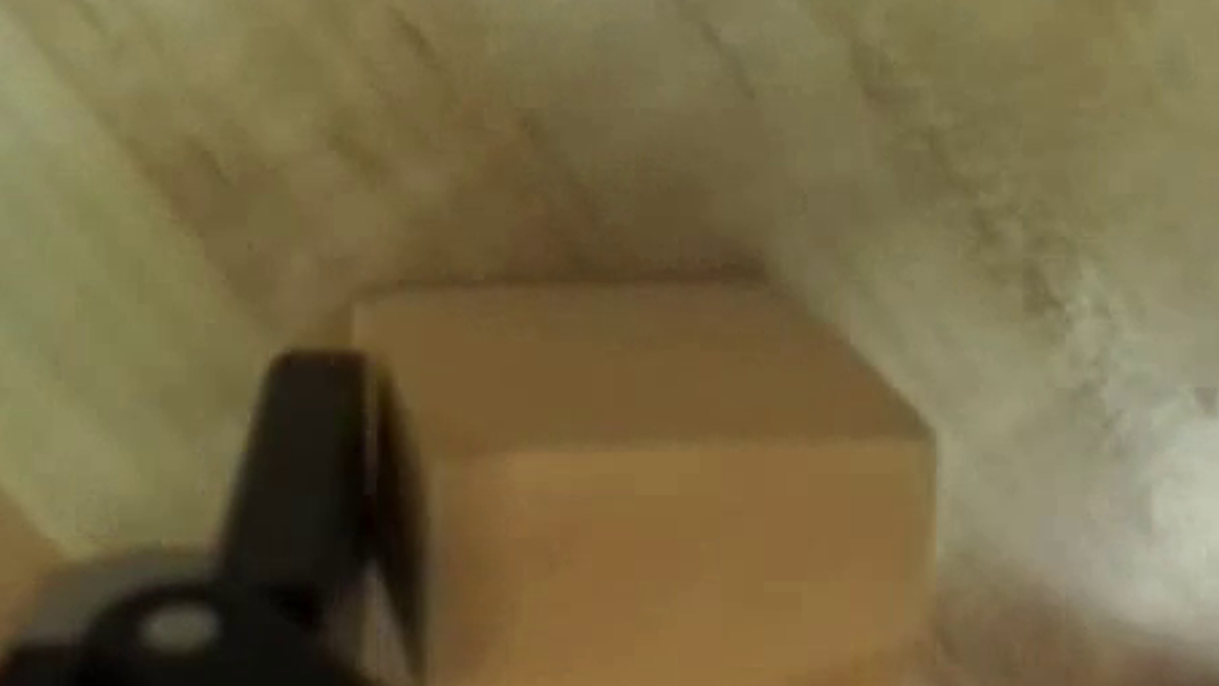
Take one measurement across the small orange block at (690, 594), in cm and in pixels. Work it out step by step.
True size ≈ 3.6 cm
Edge pixels: (427, 599), (923, 591)
Apparent size = √((923 − 427)² + (599 − 591)²) = 496 px
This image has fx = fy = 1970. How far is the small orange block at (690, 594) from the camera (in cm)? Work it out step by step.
Depth = focal length × true size / apparent size = 1970 × 3.6 / 496 = 14.3 cm
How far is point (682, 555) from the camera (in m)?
0.14
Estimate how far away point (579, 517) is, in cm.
13.5
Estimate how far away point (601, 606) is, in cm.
13.7
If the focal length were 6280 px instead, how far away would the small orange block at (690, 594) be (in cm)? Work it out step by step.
Depth = focal length × true size / apparent size = 6280 × 3.6 / 496 = 45.6 cm
